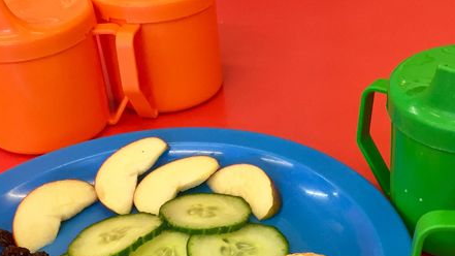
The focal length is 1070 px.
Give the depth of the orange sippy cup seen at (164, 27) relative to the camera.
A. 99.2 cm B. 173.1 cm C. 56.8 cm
C.
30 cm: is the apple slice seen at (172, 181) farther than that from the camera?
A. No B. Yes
B.
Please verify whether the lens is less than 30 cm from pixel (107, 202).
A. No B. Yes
A.
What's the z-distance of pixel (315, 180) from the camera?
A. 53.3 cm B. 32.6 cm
A.
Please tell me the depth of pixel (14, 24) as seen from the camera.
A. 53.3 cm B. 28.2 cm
A.
